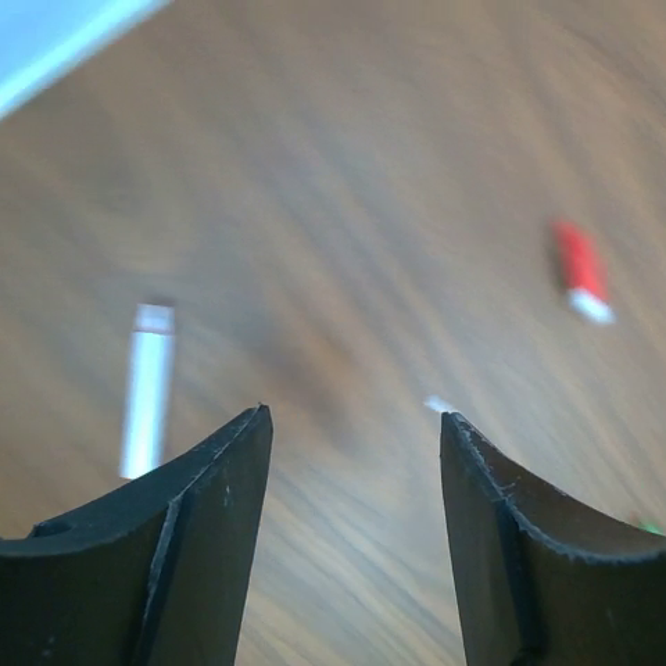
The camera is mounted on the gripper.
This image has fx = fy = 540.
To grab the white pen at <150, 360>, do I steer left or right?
left

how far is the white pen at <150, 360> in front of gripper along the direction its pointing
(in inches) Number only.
2.9

